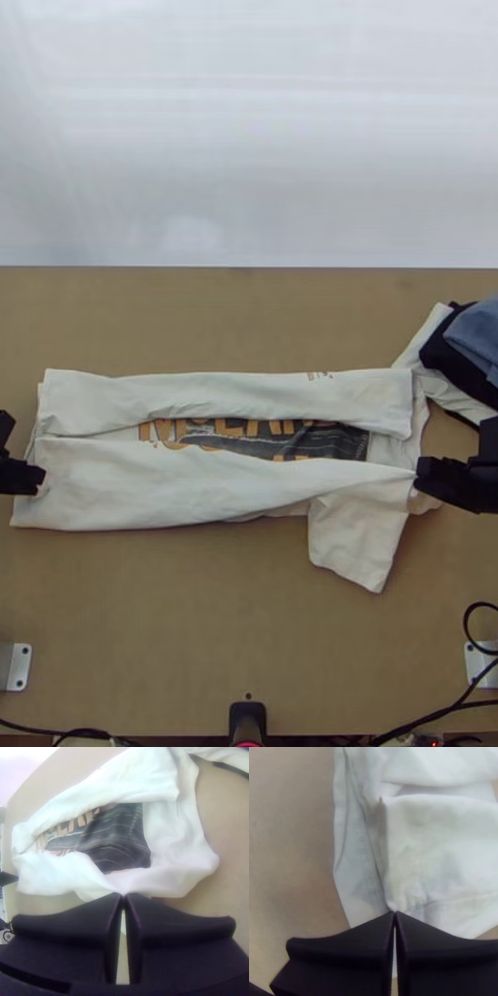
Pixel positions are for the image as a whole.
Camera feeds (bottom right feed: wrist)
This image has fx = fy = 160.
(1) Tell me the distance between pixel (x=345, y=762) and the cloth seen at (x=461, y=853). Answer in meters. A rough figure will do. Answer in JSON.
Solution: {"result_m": 0.12}
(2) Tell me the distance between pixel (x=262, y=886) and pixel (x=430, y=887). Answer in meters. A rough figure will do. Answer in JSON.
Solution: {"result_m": 0.13}
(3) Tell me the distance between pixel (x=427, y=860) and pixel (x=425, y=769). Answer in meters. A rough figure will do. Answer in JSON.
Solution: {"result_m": 0.07}
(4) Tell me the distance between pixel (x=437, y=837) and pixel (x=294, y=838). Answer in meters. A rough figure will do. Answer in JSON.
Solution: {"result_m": 0.11}
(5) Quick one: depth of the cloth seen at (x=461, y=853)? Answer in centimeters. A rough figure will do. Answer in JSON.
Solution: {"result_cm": 12}
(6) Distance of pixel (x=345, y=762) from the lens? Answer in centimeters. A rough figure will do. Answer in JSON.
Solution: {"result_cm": 10}
